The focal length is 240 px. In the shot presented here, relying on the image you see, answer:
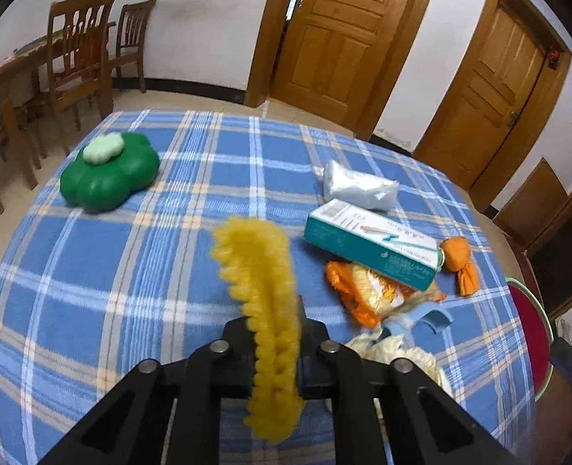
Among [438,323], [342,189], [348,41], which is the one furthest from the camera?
[348,41]

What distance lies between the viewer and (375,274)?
0.141 meters

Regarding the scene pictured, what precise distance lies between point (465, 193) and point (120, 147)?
2515mm

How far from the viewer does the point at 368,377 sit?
66mm

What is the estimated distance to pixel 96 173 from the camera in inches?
5.29

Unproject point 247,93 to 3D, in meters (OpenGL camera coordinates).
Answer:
(-0.281, 1.054, -1.558)

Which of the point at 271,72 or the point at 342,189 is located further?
the point at 271,72

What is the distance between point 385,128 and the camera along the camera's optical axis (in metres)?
1.507

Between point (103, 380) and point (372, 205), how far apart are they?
0.806ft

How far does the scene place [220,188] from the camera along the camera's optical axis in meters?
0.190

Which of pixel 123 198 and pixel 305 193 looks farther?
pixel 305 193

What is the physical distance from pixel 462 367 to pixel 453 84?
1.791 meters

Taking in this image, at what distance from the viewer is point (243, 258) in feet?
0.315

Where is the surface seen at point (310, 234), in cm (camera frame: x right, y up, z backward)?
(1.6, -0.1, -15.6)

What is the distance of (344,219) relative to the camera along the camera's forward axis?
153 millimetres

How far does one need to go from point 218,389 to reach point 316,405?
0.072 meters

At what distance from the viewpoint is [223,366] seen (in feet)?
0.228

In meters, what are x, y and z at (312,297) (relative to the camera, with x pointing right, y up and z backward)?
(0.017, -0.041, -0.147)

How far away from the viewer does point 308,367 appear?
0.233ft

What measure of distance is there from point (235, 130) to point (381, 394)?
0.279 meters

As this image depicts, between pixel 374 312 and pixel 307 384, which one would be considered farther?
pixel 374 312

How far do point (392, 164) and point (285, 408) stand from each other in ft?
1.069

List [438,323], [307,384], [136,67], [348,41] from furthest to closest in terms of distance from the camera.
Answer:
[136,67] → [348,41] → [438,323] → [307,384]
